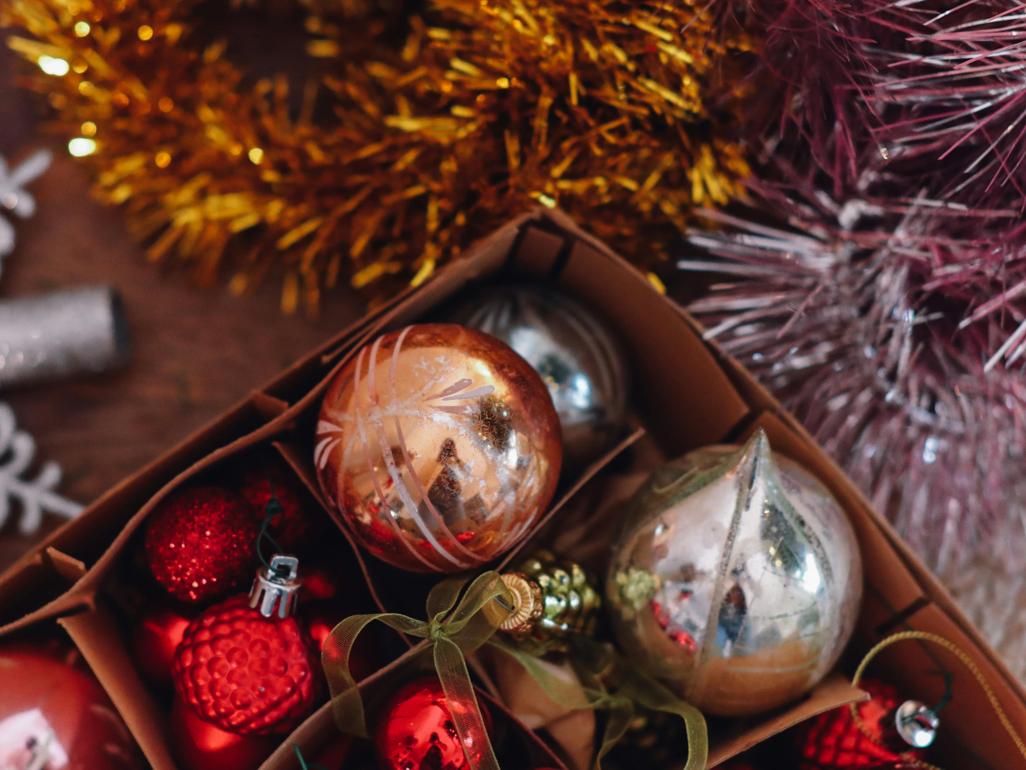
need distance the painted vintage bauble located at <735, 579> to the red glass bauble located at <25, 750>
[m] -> I get 0.21m.
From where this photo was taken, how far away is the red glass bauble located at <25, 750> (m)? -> Maybe 0.39m.
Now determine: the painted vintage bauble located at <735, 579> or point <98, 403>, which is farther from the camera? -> Point <98, 403>, by depth.
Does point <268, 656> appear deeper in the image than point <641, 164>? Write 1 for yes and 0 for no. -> 0
